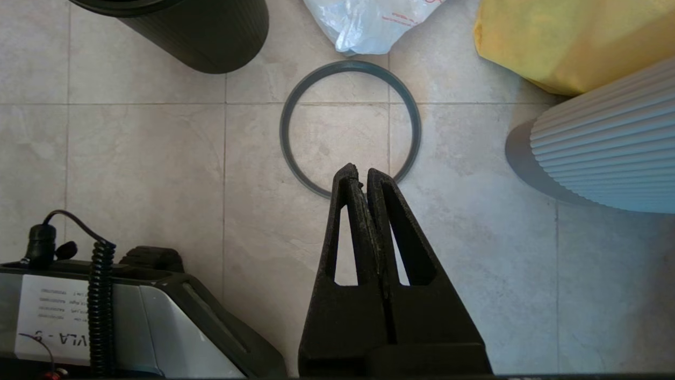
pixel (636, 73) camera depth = 36.1 centimeters
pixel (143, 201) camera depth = 64.4 centimeters
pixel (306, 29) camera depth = 63.9 centimeters
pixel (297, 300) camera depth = 63.3 centimeters
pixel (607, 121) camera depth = 37.3 centimeters
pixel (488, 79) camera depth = 62.1 centimeters
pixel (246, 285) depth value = 63.6 centimeters
